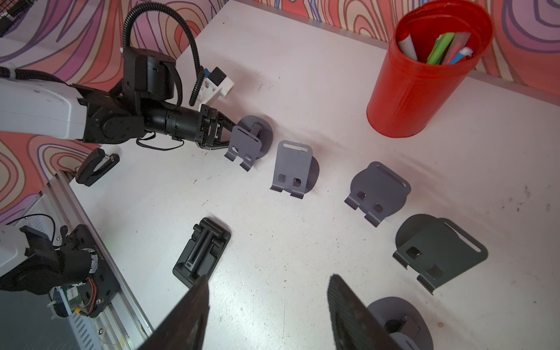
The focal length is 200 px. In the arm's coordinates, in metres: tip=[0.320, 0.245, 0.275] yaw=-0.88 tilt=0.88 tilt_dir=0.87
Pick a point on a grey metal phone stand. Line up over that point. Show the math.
Grey metal phone stand: at (380, 190)
Where the gripper would land: (303, 269)
Gap right in the image ≈ 0.120 m
Gap up in the image ≈ 0.102 m
Image right, in the arm's axes = (cos(yaw), sin(yaw)) = (cos(-0.88), sin(-0.88)) = (0.637, -0.771)
Image up, in the arm's axes = (-sin(yaw), cos(yaw)) = (0.771, 0.637)
Move = gap right × image right + gap up × image up = 0.120 × (0.637, -0.771) + 0.102 × (0.771, 0.637) = (0.155, -0.028) m
New position = tip + move = (0.320, 0.245) + (0.155, -0.028) = (0.475, 0.217) m
Distance to move = √(0.155² + (-0.028)²) = 0.158 m
Lined up to begin with (within 0.02 m)? 0.158 ≥ 0.02, so no
